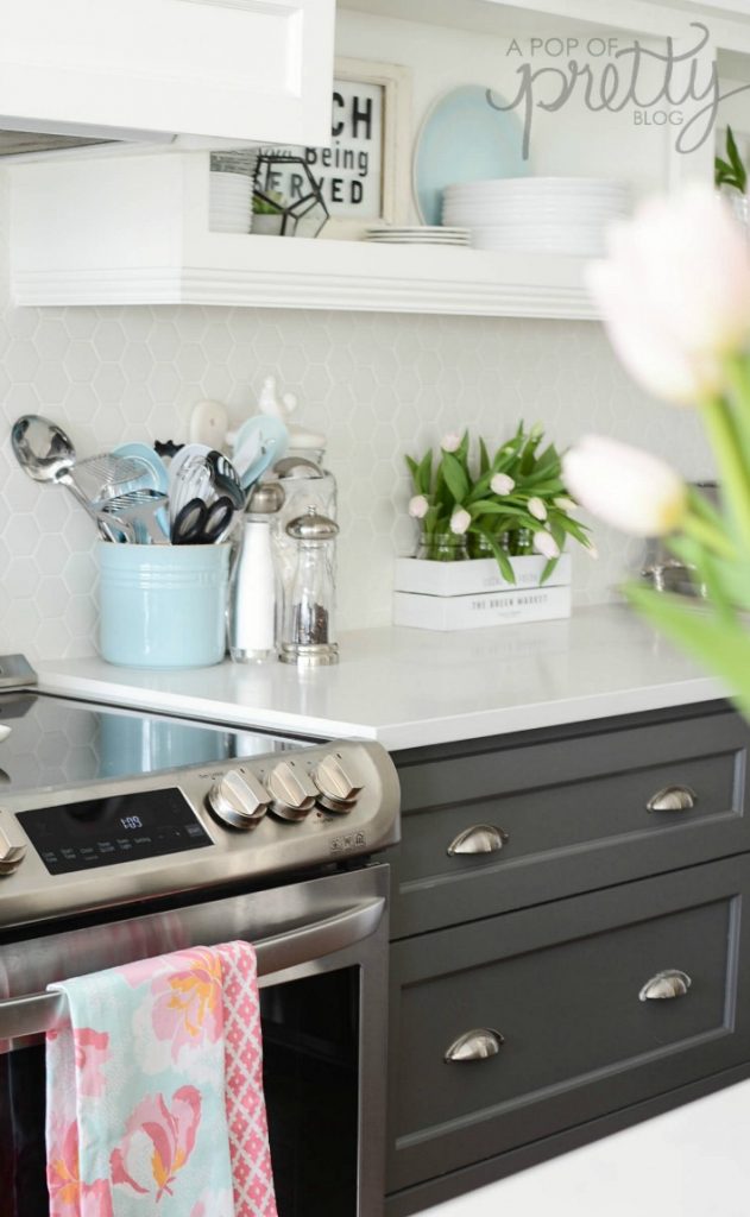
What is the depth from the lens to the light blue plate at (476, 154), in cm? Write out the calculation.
Opposite edges: (441, 96), (440, 224)
Actual size across the line of sight ≈ 23.1 cm
Apparent size = √((441 − 440)² + (224 − 96)²) = 128 px
Focal length ≈ 1630 px
Depth = focal length × actual size / apparent size = 1630 × 23.1 / 128 = 294.2 cm
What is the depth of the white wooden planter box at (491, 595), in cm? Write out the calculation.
Opposite edges: (393, 596), (571, 590)
Actual size across the line of sight ≈ 32.0 cm
Apparent size = √((571 − 393)² + (596 − 590)²) = 178 px
Depth = focal length × actual size / apparent size = 1630 × 32.0 / 178 = 293.0 cm
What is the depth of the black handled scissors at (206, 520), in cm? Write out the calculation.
Opposite edges: (174, 520), (232, 520)
Actual size across the line of sight ≈ 8.5 cm
Apparent size = 232 − 174 = 58 px
Depth = focal length × actual size / apparent size = 1630 × 8.5 / 58 = 238.9 cm
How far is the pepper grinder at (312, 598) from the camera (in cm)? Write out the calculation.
Opposite edges: (309, 512), (308, 666)
Actual size across the line of sight ≈ 23.5 cm
Apparent size = √((309 − 308)² + (666 − 512)²) = 154 px
Depth = focal length × actual size / apparent size = 1630 × 23.5 / 154 = 248.7 cm
